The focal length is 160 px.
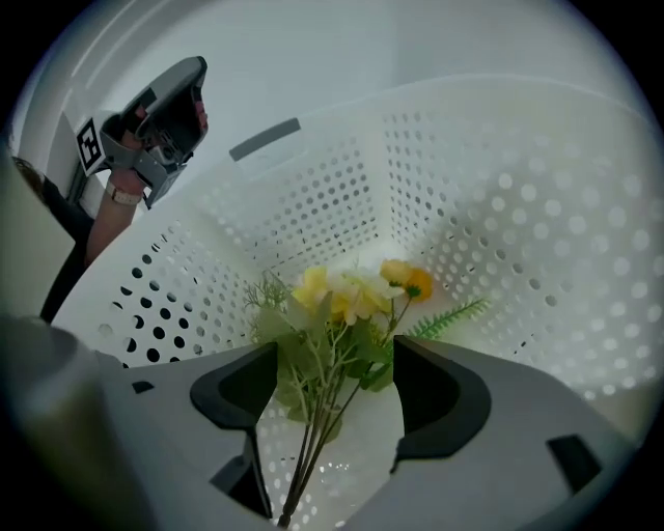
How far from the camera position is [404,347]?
6.7cm

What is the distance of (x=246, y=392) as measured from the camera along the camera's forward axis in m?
0.051

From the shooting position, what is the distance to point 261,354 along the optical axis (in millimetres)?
66

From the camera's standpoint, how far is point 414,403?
56 mm
